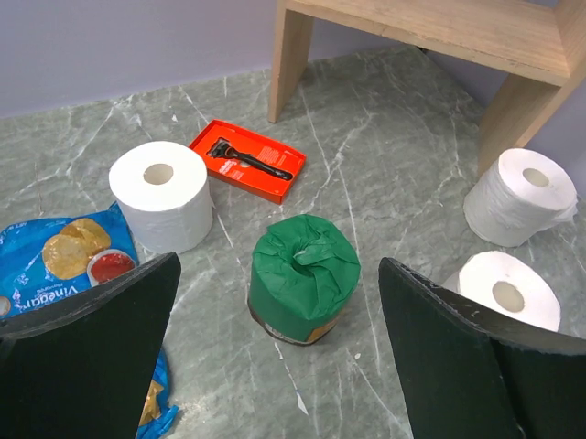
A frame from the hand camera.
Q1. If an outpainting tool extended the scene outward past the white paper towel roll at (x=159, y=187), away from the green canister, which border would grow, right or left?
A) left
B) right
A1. A) left

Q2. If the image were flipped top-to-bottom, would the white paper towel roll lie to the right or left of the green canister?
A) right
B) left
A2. B) left

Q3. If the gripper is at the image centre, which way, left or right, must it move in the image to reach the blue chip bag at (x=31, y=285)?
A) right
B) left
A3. B) left

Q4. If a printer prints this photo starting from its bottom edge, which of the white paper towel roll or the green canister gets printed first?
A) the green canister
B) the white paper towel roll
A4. A) the green canister

